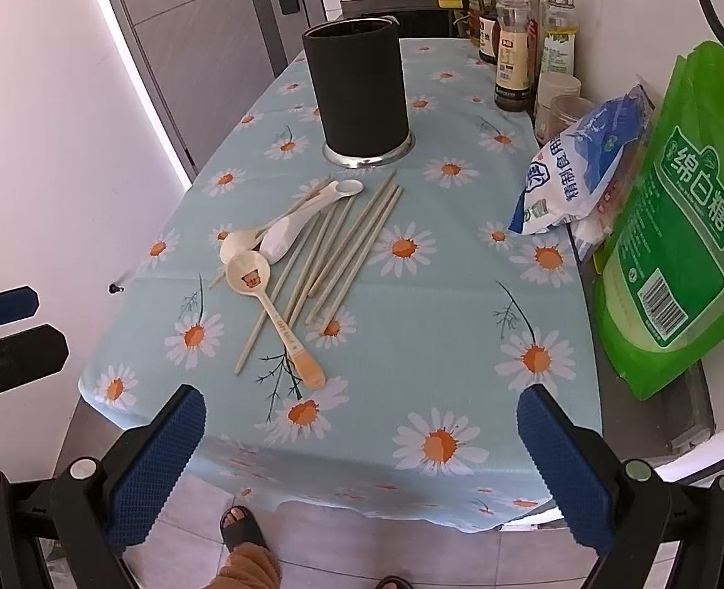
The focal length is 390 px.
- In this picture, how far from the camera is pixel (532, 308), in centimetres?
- 29.5 centimetres
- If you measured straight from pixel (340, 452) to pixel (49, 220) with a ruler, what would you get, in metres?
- 1.537 metres
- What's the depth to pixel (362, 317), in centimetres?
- 31.7 centimetres
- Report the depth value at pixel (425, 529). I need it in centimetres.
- 92.9 centimetres
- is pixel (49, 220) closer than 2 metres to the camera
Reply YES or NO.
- YES
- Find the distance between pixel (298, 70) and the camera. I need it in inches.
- 28.2 inches
